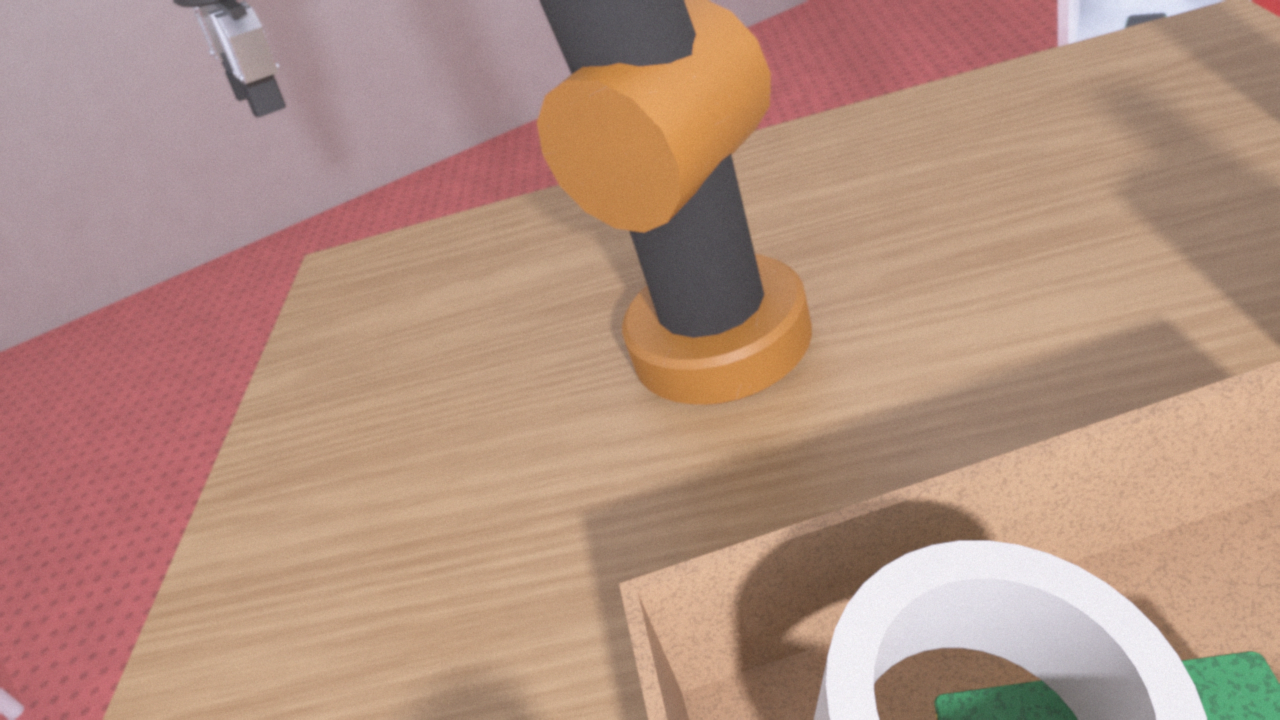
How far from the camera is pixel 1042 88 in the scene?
2.394 feet

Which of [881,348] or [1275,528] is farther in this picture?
[881,348]

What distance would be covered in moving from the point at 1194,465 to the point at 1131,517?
0.106 ft

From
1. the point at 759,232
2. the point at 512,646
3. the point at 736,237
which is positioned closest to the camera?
the point at 512,646

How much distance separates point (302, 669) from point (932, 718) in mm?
308

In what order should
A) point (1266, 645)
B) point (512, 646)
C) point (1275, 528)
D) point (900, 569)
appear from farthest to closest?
point (512, 646), point (1275, 528), point (1266, 645), point (900, 569)

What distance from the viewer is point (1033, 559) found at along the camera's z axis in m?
0.294

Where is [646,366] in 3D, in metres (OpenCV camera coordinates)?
(0.004, 0.004, 0.555)

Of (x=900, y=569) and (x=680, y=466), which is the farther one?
(x=680, y=466)

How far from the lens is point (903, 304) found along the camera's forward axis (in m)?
0.577

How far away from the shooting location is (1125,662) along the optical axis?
0.274 m

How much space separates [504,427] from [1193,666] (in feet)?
1.271

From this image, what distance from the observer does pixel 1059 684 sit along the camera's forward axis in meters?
0.310

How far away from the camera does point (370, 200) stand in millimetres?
2950

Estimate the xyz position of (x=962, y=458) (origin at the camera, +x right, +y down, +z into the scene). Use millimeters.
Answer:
(160, 49, 473)

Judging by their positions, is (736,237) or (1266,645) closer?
(1266,645)

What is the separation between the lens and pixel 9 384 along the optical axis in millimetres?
2654

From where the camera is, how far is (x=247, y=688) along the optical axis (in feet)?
1.589

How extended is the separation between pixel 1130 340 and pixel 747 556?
0.271 metres

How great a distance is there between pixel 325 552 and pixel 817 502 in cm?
28.2

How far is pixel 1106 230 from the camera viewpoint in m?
0.578

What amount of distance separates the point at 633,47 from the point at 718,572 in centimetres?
24.4

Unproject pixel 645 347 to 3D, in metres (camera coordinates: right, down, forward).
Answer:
(0.003, -0.007, 0.555)
